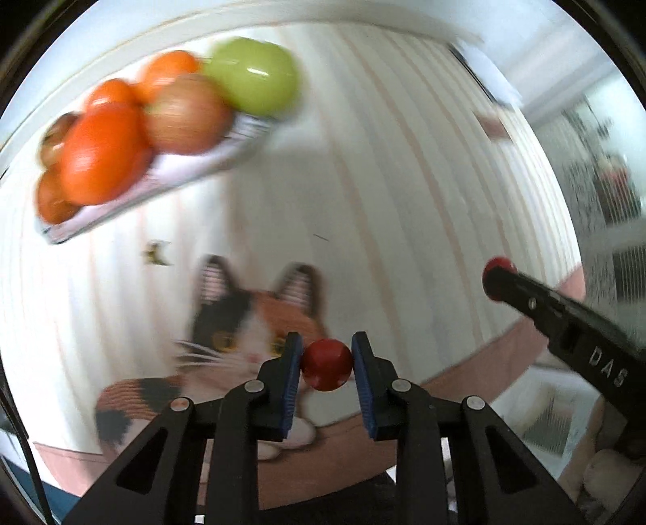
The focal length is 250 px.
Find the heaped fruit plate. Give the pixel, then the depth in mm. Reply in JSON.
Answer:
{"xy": [170, 182], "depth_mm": 170}

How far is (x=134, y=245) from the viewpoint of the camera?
16.7 cm

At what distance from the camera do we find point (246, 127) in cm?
18.6

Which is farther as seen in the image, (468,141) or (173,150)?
(468,141)

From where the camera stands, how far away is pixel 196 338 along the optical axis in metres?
0.171

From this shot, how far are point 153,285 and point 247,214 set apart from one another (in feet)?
0.325

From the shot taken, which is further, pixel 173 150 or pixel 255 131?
pixel 255 131

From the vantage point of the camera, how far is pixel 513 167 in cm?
26.4

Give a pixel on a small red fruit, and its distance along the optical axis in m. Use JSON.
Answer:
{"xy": [326, 364], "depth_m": 0.105}

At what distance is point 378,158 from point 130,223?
24.0 cm

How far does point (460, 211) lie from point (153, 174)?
0.302 m

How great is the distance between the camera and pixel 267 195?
19.3 centimetres

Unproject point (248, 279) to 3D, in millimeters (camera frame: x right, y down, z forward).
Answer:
(-59, 4, 184)

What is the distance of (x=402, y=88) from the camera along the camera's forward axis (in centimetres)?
23.8

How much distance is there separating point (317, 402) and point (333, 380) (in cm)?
9.7

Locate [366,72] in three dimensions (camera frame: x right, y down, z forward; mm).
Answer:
(53, -252, 232)

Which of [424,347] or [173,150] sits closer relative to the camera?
[173,150]

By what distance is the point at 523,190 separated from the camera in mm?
262

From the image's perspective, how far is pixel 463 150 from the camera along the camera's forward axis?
0.797ft

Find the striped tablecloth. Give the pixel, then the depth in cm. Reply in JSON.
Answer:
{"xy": [404, 182], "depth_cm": 21.9}
